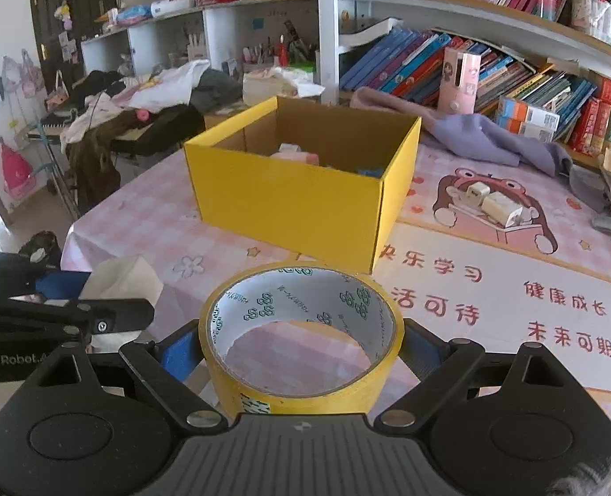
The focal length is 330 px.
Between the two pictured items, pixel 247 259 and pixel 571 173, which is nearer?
pixel 247 259

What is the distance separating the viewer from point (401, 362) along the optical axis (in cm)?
27.2

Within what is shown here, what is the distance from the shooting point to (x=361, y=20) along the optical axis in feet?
2.612

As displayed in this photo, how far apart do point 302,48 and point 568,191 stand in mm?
805

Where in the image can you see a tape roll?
(301,335)

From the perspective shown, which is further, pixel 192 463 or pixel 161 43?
pixel 161 43

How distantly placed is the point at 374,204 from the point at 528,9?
26.15 inches

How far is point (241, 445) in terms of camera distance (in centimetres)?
4.9

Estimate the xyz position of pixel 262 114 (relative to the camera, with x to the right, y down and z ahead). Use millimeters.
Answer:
(-65, -205, 474)

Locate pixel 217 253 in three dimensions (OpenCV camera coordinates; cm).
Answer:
(-10.5, 0.7, 38.4)

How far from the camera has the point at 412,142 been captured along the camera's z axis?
390 mm

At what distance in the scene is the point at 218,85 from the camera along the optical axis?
2.525 feet

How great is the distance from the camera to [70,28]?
1.257 m

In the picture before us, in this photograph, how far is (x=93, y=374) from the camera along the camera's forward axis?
6.2 cm

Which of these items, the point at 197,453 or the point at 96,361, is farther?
the point at 96,361

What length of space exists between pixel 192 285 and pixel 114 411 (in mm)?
306

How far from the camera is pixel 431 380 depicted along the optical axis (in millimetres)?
69

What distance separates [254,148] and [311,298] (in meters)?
0.386
